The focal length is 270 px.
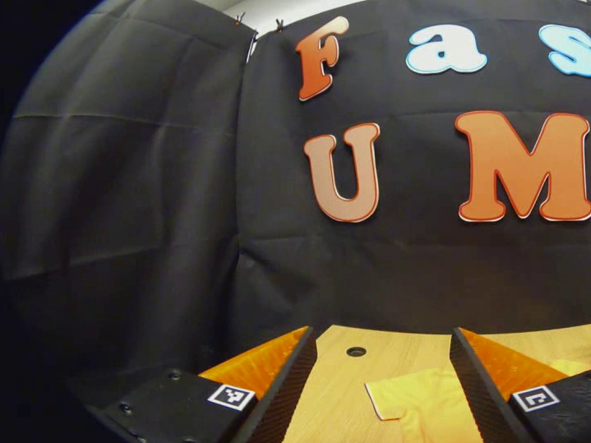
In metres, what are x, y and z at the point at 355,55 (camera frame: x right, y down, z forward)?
(0.148, -0.640, 0.715)

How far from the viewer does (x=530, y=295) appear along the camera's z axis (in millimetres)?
446

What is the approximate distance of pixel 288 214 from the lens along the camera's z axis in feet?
2.817

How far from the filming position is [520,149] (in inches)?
17.40

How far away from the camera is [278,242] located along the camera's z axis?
85.4cm

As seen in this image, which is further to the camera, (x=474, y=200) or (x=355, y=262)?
(x=355, y=262)

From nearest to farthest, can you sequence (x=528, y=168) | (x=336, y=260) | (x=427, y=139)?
1. (x=528, y=168)
2. (x=427, y=139)
3. (x=336, y=260)

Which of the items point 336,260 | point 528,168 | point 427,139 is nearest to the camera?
point 528,168

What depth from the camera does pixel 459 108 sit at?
532 millimetres

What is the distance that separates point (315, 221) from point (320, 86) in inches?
20.64

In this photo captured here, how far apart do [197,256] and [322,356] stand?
48.3 cm

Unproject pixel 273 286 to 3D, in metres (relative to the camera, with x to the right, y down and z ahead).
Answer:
(-0.083, 0.241, 0.856)

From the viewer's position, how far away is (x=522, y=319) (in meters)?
0.457

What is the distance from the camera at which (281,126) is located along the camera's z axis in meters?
0.894

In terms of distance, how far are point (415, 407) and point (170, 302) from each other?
2.204 feet

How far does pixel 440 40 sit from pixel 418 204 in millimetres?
602

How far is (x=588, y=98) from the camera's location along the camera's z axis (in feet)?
0.896

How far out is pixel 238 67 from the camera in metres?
0.959

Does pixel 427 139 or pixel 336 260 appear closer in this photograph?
pixel 427 139

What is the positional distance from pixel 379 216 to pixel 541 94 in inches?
24.29

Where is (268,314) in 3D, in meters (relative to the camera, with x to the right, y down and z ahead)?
(-0.109, 0.345, 0.836)

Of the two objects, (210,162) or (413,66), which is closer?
(413,66)

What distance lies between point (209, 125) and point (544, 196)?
1.063 meters
